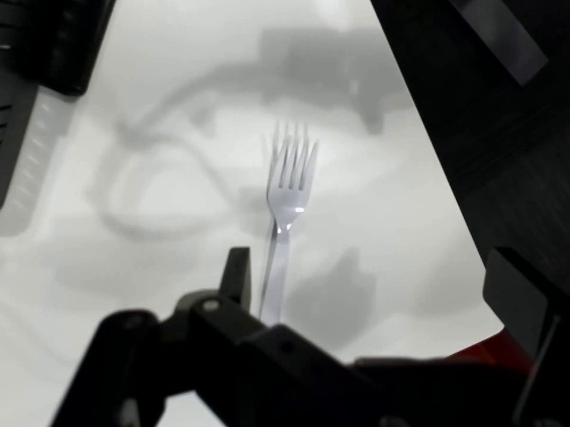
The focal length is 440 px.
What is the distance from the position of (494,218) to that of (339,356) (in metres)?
0.83

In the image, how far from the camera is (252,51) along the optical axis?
23.5cm

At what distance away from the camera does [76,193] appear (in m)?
0.26

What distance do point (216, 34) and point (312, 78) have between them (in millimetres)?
56

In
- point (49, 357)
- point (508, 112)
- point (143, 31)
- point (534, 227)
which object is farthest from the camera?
point (534, 227)

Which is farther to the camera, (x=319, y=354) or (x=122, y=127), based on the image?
(x=122, y=127)

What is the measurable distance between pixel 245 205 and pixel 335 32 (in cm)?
11.1

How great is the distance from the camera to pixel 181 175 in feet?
0.85

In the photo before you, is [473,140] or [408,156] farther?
[473,140]

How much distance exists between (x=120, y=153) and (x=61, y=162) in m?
0.03

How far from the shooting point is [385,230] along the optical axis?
28.1 centimetres

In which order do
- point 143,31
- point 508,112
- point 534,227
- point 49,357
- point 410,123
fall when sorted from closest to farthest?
point 143,31, point 410,123, point 49,357, point 508,112, point 534,227

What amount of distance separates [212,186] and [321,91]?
85mm

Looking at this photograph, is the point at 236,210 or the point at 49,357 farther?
the point at 49,357

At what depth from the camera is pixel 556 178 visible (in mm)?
978

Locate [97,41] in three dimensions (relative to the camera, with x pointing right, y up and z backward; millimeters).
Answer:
(-93, 85, -217)

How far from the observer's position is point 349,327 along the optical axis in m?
0.31

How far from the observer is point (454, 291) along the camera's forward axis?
0.30 m

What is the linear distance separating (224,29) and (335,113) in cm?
7.6

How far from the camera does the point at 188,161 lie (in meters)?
0.26

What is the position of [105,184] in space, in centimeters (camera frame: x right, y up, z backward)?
(-10.6, 1.7, -25.7)

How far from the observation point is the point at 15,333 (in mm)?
290

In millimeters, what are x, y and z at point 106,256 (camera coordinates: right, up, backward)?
(-112, -27, -274)
